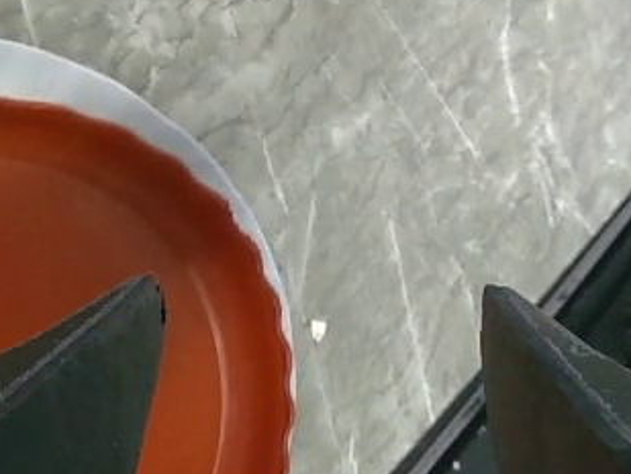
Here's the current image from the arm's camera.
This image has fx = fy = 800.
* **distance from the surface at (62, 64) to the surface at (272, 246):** 115 mm
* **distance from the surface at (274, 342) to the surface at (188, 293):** 31 mm
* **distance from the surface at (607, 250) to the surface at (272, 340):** 243 mm
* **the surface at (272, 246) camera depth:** 319 mm
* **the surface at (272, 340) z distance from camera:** 249 mm
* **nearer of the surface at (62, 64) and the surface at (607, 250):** The surface at (62, 64)
